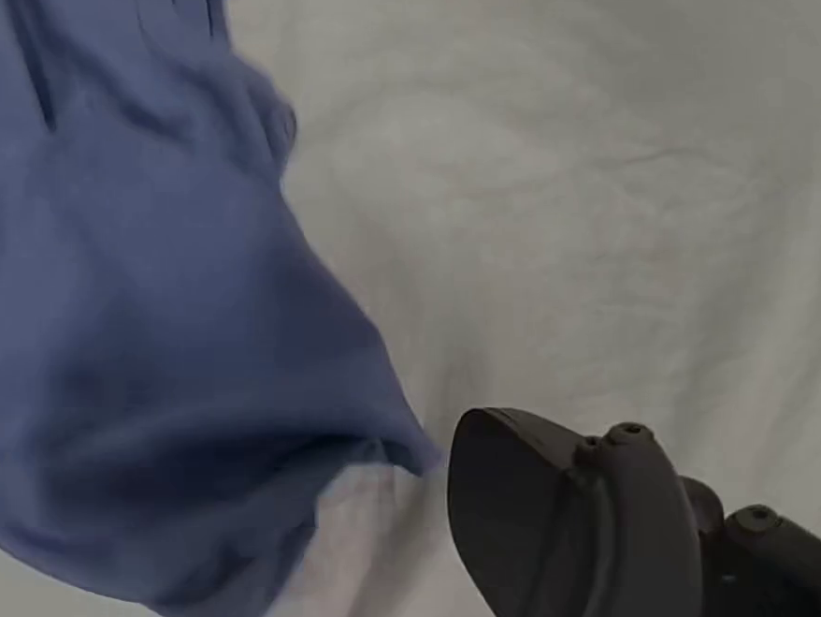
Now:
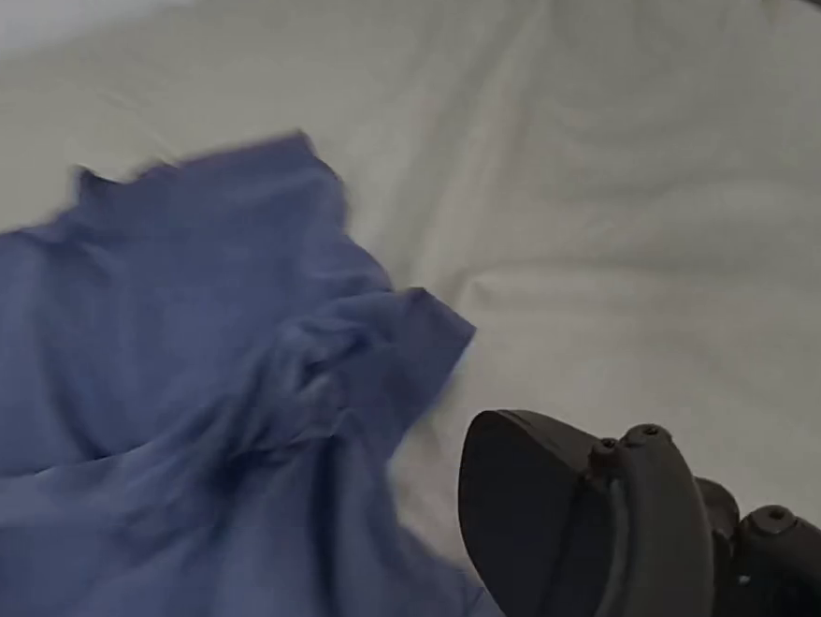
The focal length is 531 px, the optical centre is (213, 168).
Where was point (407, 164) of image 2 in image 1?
out of view
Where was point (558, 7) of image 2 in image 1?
out of view
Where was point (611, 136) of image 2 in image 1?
out of view
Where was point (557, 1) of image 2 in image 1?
out of view
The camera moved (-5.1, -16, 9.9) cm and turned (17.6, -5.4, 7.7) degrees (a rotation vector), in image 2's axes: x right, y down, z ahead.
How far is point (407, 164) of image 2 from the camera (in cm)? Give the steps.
In image 1: out of view, so can't triangulate
Depth ≈ 35.4 cm
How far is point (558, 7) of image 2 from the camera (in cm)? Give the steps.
In image 1: out of view, so can't triangulate
Depth ≈ 46.8 cm
